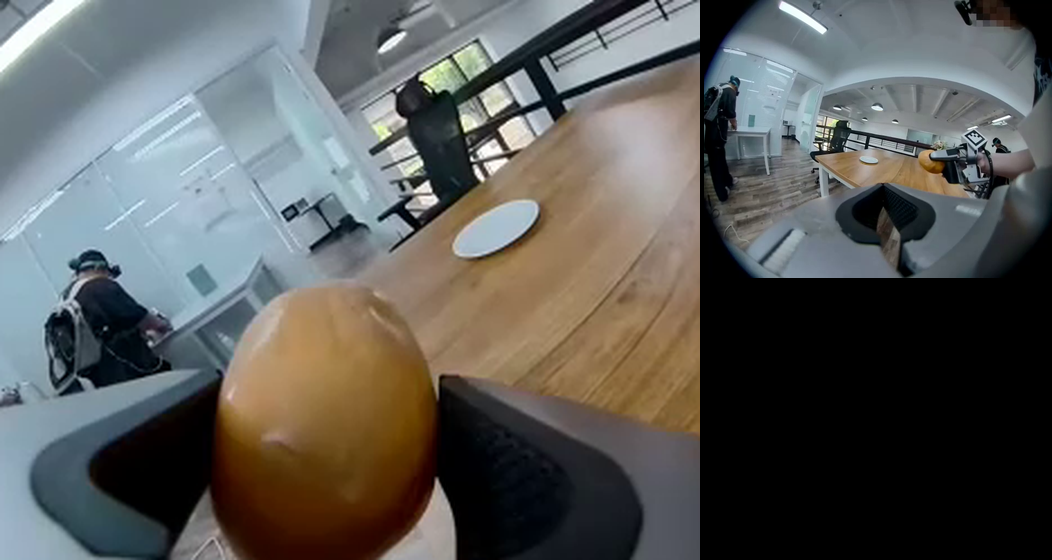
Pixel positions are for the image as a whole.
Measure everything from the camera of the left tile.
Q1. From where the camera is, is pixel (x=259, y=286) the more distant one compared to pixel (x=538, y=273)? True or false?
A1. True

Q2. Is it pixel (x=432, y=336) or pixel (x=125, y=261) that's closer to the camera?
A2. Pixel (x=432, y=336)

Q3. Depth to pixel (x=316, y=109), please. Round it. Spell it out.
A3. Two hundred ninety-one centimetres

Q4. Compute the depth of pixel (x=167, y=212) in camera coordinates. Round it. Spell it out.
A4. Two hundred seventy-eight centimetres

